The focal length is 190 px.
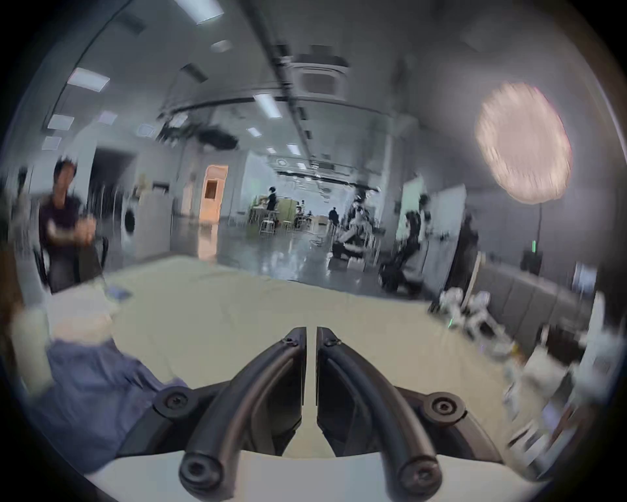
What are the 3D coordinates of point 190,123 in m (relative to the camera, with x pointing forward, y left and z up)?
(4.747, 4.556, 4.742)

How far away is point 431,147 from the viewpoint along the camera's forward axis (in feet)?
16.568

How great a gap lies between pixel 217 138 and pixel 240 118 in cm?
115.2

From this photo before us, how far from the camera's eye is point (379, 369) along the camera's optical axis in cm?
43.7

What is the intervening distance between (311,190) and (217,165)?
3.849 m

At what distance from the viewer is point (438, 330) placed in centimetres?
69.2

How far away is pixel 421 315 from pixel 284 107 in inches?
215.38

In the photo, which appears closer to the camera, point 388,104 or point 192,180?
point 388,104

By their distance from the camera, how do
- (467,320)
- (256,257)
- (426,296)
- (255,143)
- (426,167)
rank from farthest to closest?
(255,143) → (426,167) → (256,257) → (426,296) → (467,320)

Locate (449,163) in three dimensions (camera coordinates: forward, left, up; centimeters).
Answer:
(505.6, -494.7, 320.5)

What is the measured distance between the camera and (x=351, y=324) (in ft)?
2.209

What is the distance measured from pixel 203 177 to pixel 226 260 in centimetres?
549.4

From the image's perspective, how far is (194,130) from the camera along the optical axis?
4901 millimetres

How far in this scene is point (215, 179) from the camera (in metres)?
6.186

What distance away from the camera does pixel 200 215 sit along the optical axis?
6353 millimetres

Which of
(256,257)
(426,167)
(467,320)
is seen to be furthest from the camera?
(426,167)

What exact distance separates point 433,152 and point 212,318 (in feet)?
24.578

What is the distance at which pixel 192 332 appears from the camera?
1.366 ft

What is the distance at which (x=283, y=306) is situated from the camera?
2.327 ft

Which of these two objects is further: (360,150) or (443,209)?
(360,150)

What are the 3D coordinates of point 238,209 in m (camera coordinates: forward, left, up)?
(6.320, 2.767, 1.547)

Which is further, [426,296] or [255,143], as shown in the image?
[255,143]

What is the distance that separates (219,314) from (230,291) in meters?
0.193
